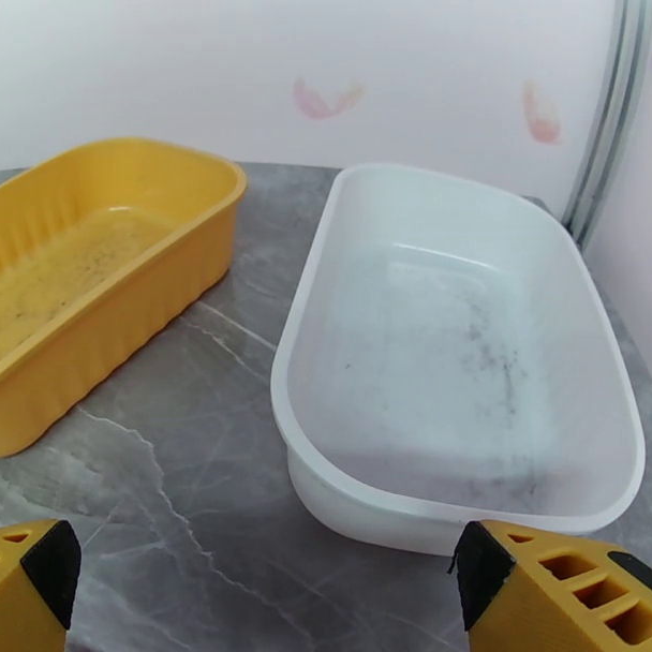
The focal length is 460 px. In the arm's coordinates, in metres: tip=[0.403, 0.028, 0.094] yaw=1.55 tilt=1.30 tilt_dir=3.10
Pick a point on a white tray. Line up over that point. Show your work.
White tray: at (360, 505)
Spot straight below the gripper: (261, 619)
Error right in the image: about 0.029 m
Error up in the image: about 0.024 m
Image right, in the arm's axes = (cos(yaw), sin(yaw)) = (cos(1.55), sin(1.55)) = (0.021, 1.000)
Image up, in the arm's axes = (-sin(yaw), cos(yaw)) = (-1.000, 0.021)
Move = error right * image right + error up * image up = 0.029 * (0.021, 1.000) + 0.024 * (-1.000, 0.021) = (-0.023, 0.030) m
Target = tip + move = (0.403, 0.028) + (-0.023, 0.030) = (0.380, 0.058) m
Length of the move = sqrt((-0.023)^2 + 0.030^2) = 0.038 m
Already lined up (within 0.02 m)? 0.038 >= 0.02, so no
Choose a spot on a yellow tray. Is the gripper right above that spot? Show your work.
Yellow tray: at (92, 355)
Spot straight below the gripper: (261, 619)
Error right in the image: about -0.080 m
Error up in the image: about 0.109 m
Image right, in the arm's axes = (cos(yaw), sin(yaw)) = (cos(1.55), sin(1.55)) = (0.021, 1.000)
Image up, in the arm's axes = (-sin(yaw), cos(yaw)) = (-1.000, 0.021)
Move = error right * image right + error up * image up = -0.080 * (0.021, 1.000) + 0.109 * (-1.000, 0.021) = (-0.111, -0.078) m
Target = tip + move = (0.403, 0.028) + (-0.111, -0.078) = (0.292, -0.050) m
Length of the move = sqrt((-0.111)^2 + (-0.078)^2) = 0.136 m
Lined up (within 0.02 m)? 0.136 >= 0.02, so no
